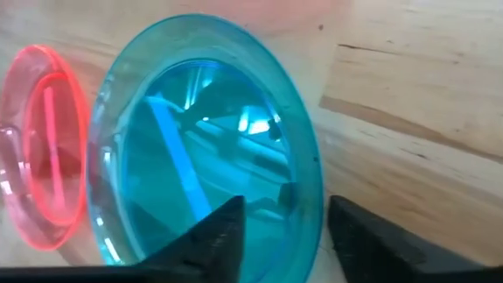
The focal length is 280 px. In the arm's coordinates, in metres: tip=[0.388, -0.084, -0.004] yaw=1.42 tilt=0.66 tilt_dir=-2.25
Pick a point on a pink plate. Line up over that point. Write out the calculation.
Pink plate: pixel (41, 144)
Going straight down, the gripper lands at: (293, 207)
Gap right in the image ≈ -0.198 m
Gap up in the image ≈ 0.026 m
Image right, in the arm's axes = (cos(yaw), sin(yaw)) = (cos(1.42), sin(1.42)) = (0.150, 0.989)
Image up, in the arm's axes = (-sin(yaw), cos(yaw)) = (-0.989, 0.150)
Move = gap right × image right + gap up × image up = -0.198 × (0.150, 0.989) + 0.026 × (-0.989, 0.150) = (-0.055, -0.192) m
Target = tip + move = (0.388, -0.084) + (-0.055, -0.192) = (0.333, -0.276) m
Length of the move = √((-0.055)² + (-0.192)²) = 0.200 m
Lined up before moving (within 0.02 m)? 0.200 ≥ 0.02, so no
